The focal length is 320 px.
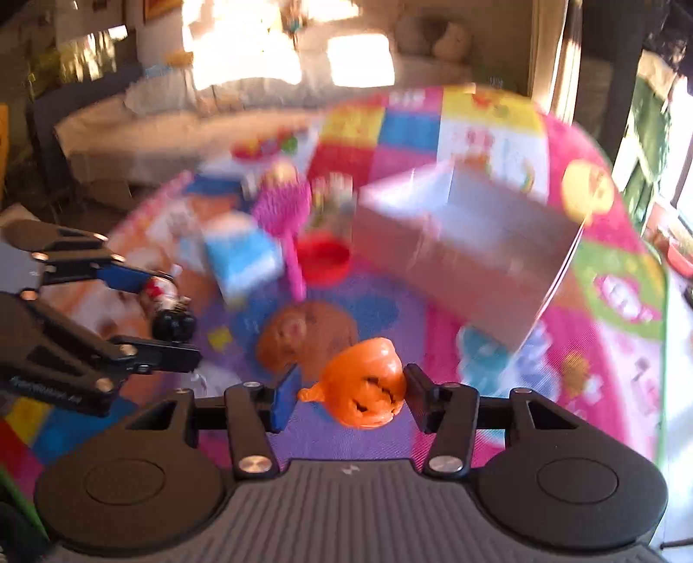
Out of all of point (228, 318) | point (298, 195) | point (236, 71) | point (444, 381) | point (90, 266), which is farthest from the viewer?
point (236, 71)

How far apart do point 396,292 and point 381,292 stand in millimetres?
13

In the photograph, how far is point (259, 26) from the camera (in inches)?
47.66

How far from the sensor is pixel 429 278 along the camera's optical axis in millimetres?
278

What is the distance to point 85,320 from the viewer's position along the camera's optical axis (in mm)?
251

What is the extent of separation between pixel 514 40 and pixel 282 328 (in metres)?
1.363

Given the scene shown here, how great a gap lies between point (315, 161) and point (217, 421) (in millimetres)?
473

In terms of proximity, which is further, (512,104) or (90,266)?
(512,104)

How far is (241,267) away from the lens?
10.50 inches

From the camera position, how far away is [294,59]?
3.696ft

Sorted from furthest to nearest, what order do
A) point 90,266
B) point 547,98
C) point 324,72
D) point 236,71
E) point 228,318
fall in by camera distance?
1. point 236,71
2. point 324,72
3. point 547,98
4. point 228,318
5. point 90,266

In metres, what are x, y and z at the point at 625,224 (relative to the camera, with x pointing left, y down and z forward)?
(-0.497, -0.125, 0.417)

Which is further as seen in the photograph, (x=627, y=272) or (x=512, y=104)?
(x=512, y=104)

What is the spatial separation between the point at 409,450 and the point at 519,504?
0.163 metres

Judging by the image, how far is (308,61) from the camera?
1.112m

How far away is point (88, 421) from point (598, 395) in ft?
1.394

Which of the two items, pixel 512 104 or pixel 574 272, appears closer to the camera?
pixel 574 272

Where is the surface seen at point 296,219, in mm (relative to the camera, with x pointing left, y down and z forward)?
(55, -75, 315)

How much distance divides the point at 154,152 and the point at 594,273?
133.9 centimetres

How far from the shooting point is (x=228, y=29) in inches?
50.83

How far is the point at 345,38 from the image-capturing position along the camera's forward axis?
100.6 centimetres

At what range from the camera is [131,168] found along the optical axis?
106.8cm

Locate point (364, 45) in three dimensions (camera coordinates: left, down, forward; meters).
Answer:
(-0.053, -0.980, 0.996)
